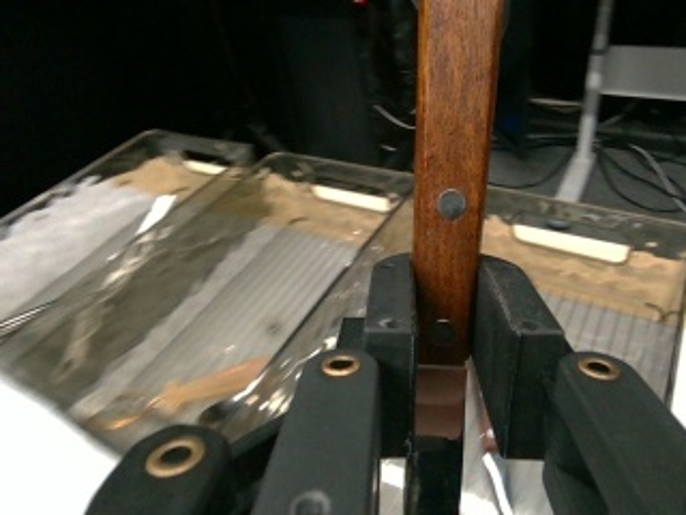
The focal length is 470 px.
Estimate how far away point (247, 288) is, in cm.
40.7
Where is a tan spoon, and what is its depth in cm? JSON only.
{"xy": [230, 380], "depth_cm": 32.2}
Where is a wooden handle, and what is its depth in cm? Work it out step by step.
Location: (457, 22)
Edges: (416, 181), (485, 183)
Size in pixels = √((485 - 416)² + (183 - 181)²) = 69 px
True size ≈ 1.2 cm
Depth = focal length × true size / size in pixels = 470 × 1.2 / 69 = 8.2 cm
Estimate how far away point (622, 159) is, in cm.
158.9
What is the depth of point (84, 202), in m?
0.462
